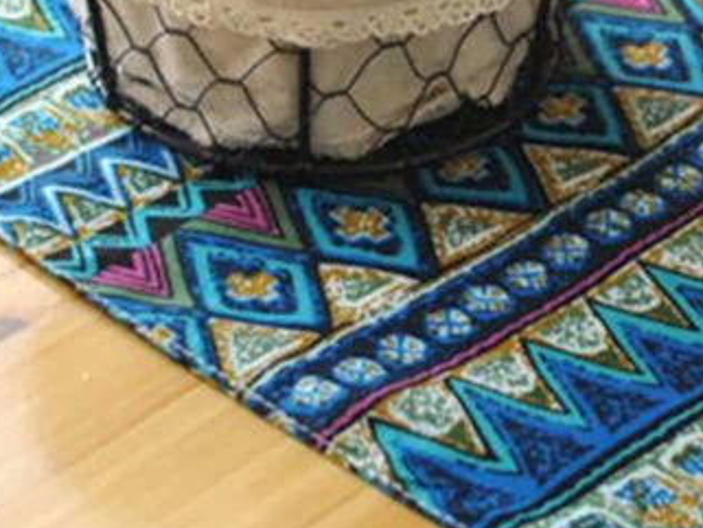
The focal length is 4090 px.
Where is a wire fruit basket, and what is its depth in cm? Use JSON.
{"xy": [342, 9], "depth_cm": 115.8}
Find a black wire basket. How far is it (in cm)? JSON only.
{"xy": [312, 97], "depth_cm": 119.2}
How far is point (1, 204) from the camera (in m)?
1.203
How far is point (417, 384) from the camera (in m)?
1.136
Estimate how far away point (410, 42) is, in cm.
119.1
